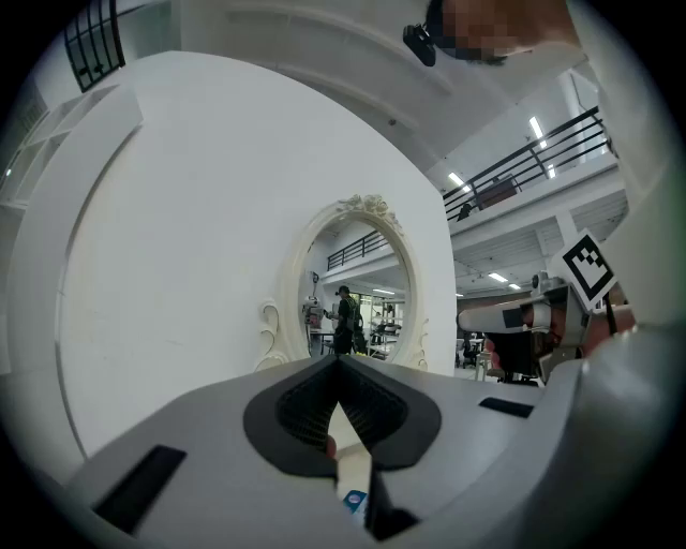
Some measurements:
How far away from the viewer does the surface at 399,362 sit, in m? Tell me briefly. The distance from the camera to the surface at 399,362 is 0.525 m.
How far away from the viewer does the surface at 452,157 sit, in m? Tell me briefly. The distance from the camera to the surface at 452,157 is 3.399 m.
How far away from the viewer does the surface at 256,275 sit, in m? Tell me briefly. The distance from the camera to the surface at 256,275 is 0.390 m.
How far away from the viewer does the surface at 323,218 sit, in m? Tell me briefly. The distance from the camera to the surface at 323,218 is 0.474 m.
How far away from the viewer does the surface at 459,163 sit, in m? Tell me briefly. The distance from the camera to the surface at 459,163 is 3.509 m.
